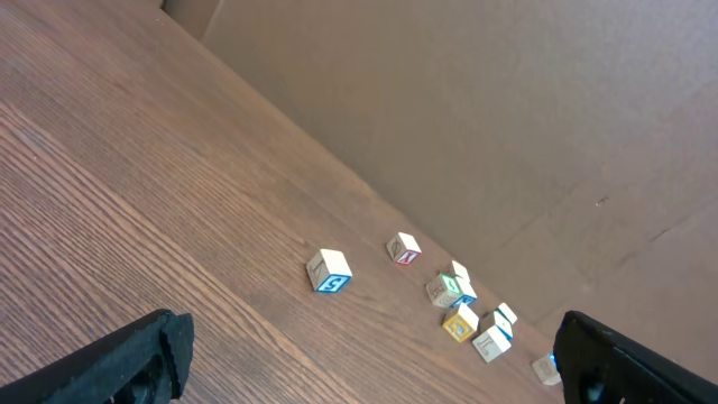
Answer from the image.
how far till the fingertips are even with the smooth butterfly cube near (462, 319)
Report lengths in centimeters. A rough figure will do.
27 cm
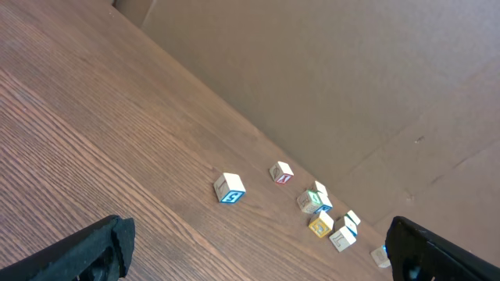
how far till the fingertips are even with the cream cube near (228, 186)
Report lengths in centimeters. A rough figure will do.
21 cm
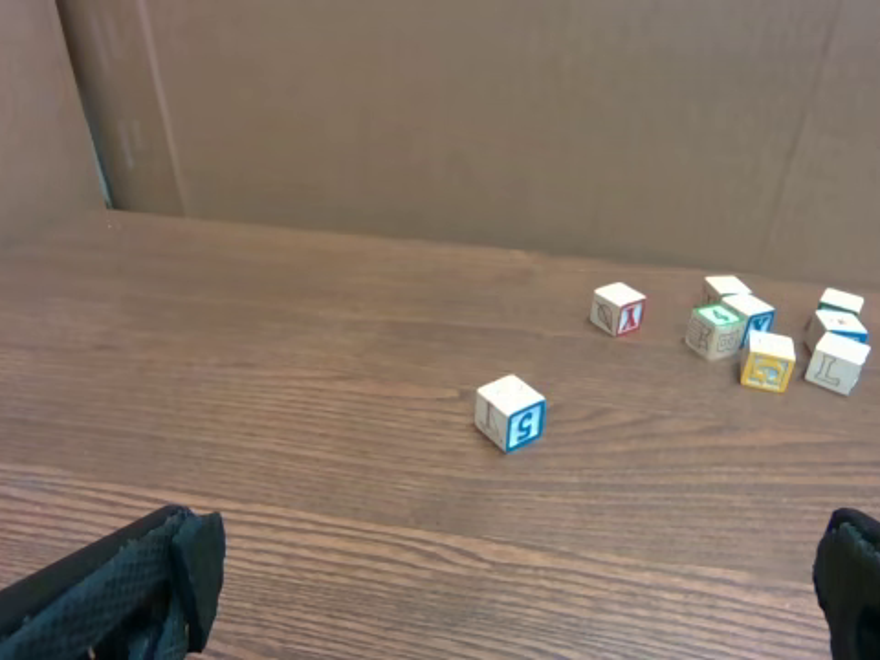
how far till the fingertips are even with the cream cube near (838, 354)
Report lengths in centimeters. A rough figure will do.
30 cm
